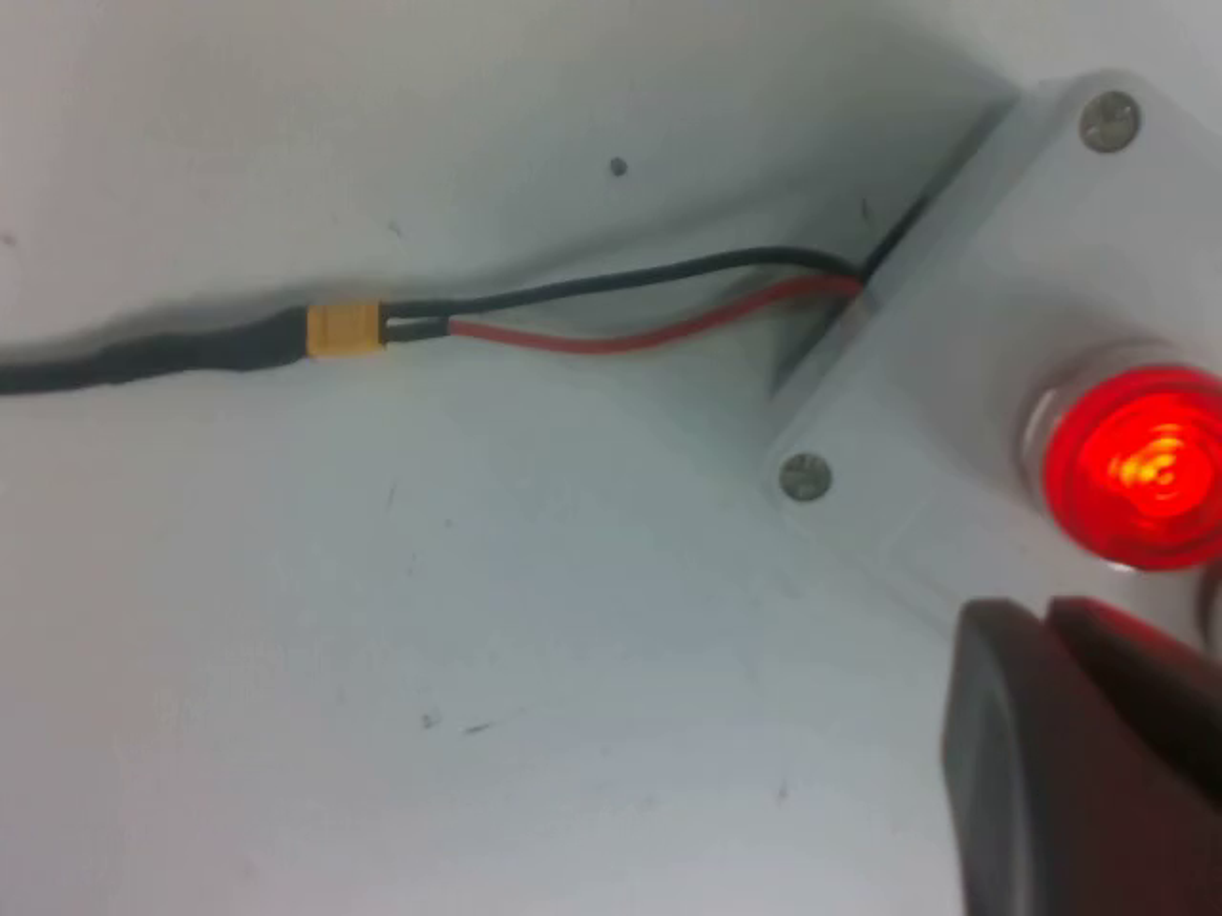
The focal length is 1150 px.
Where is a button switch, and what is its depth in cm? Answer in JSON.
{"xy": [1146, 464], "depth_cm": 13.9}
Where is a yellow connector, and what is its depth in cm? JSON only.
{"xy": [346, 331], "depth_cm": 23.5}
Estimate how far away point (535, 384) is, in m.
0.24
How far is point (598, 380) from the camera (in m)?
0.23
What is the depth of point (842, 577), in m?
0.24
